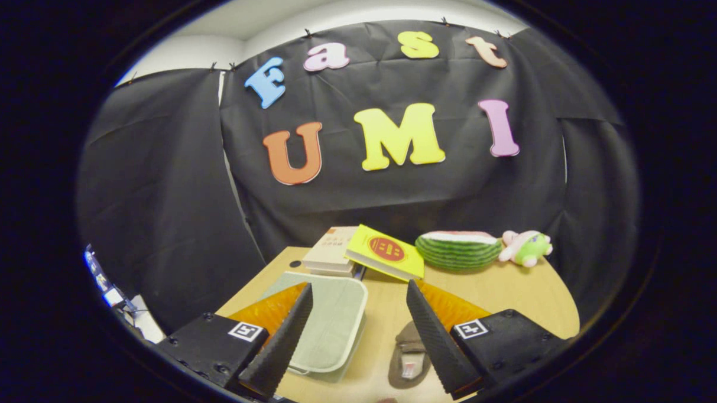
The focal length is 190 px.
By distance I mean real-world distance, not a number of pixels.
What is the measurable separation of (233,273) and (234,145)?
0.83 metres

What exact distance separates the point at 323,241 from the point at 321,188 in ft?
0.93

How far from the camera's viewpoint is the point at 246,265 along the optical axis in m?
0.95

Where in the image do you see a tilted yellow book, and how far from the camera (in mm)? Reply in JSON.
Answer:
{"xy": [385, 253], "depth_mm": 575}

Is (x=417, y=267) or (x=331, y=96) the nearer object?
(x=417, y=267)

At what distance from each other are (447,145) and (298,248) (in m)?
0.91

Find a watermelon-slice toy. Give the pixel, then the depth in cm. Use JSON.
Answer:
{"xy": [458, 249], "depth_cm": 49.7}

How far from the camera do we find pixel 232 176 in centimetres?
90.6

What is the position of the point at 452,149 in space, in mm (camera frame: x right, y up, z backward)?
(379, 243, -675)

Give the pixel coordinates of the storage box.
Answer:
(328, 323)

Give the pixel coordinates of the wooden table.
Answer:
(506, 291)

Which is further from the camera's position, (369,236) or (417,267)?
(369,236)

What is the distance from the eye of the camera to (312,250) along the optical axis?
643mm

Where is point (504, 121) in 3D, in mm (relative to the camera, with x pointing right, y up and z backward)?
(636, 403, -562)

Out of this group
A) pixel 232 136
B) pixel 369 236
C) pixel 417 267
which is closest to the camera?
pixel 417 267

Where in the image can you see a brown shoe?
(409,358)

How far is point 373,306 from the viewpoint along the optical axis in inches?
18.40

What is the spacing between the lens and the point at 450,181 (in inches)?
28.07

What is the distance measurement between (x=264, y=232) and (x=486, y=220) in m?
1.18

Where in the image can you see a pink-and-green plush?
(526, 248)

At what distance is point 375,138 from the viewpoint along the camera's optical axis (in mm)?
737

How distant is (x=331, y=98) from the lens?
0.72 m

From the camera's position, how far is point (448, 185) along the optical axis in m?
0.72
